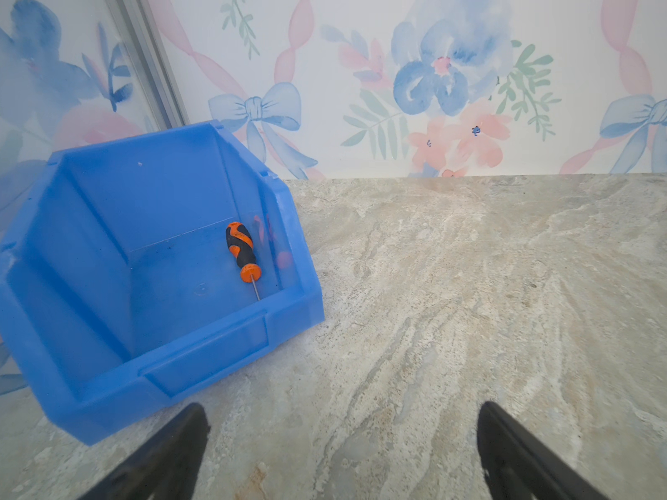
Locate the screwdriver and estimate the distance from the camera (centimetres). (242, 251), 28.5 centimetres
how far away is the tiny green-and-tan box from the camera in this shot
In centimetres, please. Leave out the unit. Tiny green-and-tan box not found.
